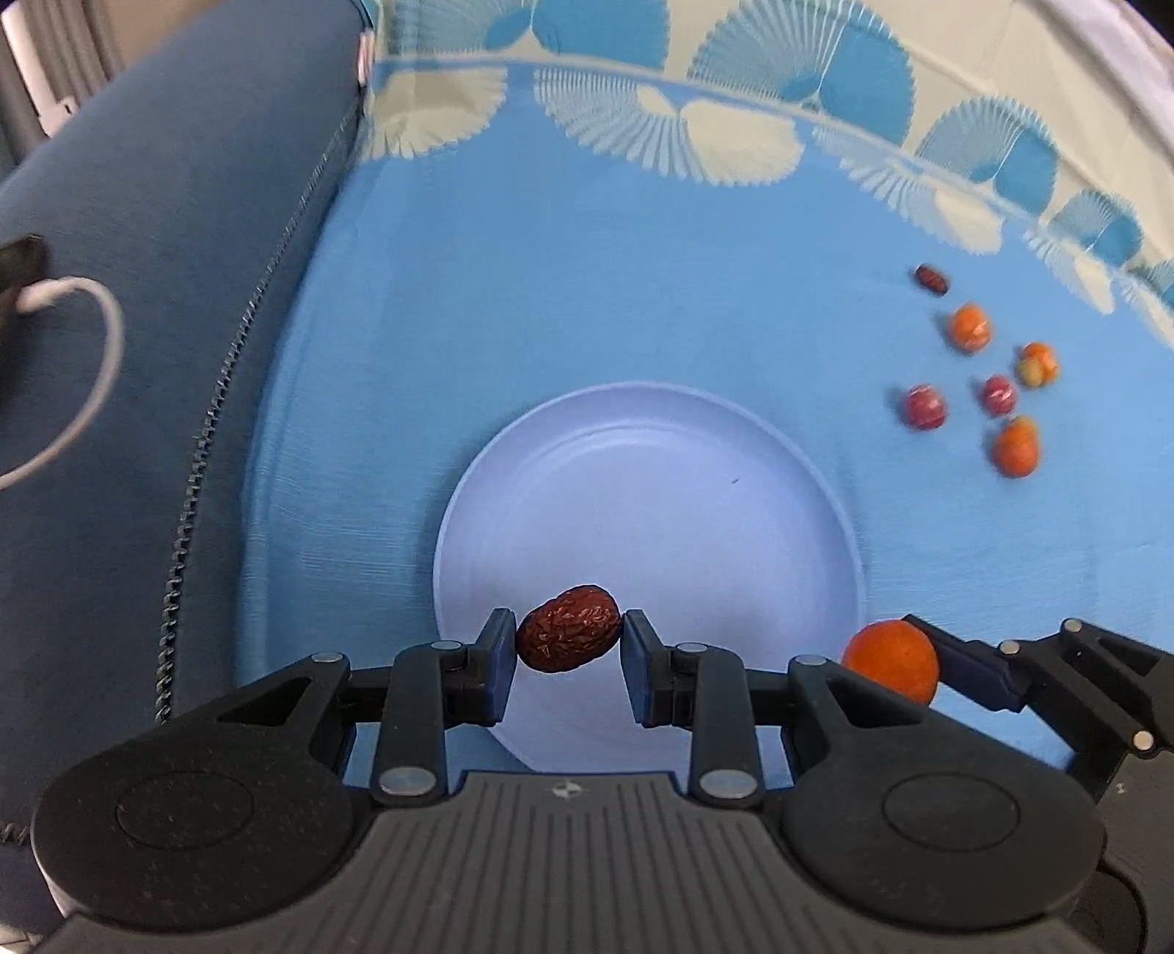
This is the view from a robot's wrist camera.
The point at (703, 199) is 0.0 inches above the table.
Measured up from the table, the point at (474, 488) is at 0.8 inches.
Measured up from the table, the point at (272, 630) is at 0.6 inches.
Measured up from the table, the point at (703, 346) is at 0.0 inches.
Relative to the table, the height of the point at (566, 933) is 7.7 inches.
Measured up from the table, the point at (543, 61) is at 1.8 inches.
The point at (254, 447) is 0.7 inches above the table.
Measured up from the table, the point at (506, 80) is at 1.1 inches.
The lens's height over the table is 9.6 inches.
